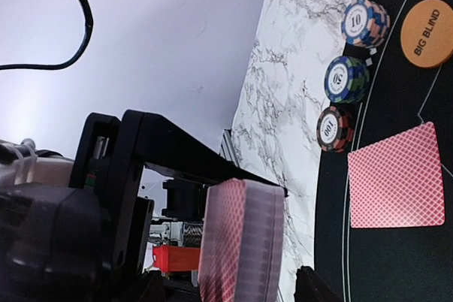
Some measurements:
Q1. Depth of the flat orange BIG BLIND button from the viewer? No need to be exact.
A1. 5 inches.

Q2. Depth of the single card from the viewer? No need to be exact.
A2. 6 inches.

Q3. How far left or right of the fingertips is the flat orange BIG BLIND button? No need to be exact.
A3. 5 inches to the right.

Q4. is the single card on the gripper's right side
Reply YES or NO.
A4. YES.

